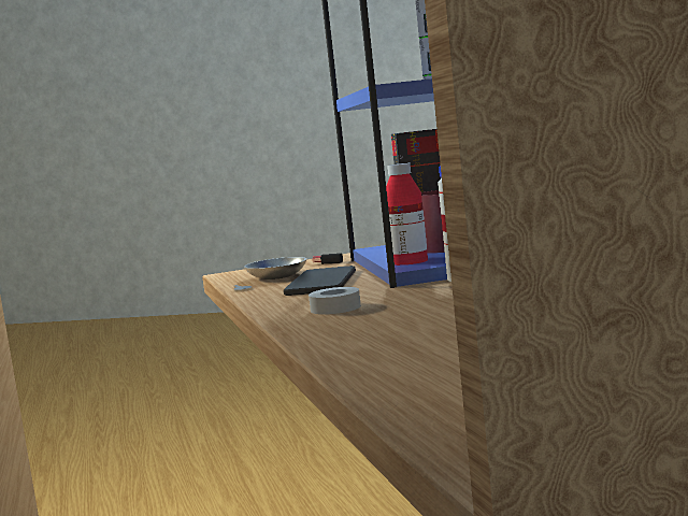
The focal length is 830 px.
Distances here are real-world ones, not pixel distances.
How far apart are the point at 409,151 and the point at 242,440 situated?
154.9 cm

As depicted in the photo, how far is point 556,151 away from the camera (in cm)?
34.2

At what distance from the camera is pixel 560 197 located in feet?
1.13

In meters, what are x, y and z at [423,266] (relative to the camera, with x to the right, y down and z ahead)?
(0.101, 0.010, 1.061)

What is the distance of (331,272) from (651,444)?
0.80 meters

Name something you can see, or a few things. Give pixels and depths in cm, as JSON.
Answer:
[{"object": "bowl", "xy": [275, 271], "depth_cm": 117.9}, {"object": "bottle", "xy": [405, 216], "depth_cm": 107.6}, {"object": "phone", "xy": [319, 280], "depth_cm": 110.1}]

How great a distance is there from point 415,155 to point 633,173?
3.170ft

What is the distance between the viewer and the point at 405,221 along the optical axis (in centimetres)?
107.7

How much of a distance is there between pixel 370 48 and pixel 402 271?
27.5cm

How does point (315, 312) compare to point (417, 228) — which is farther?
point (417, 228)

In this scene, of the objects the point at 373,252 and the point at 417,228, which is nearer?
the point at 417,228

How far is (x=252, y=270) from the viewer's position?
1190mm

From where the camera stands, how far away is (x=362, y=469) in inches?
89.23

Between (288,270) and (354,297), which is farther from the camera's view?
(288,270)

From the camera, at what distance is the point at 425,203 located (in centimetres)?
115.9

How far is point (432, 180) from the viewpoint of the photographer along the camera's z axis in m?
1.32

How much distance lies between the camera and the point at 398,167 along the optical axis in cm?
107.8

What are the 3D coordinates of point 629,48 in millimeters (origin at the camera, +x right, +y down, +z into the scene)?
(120, -88, 348)
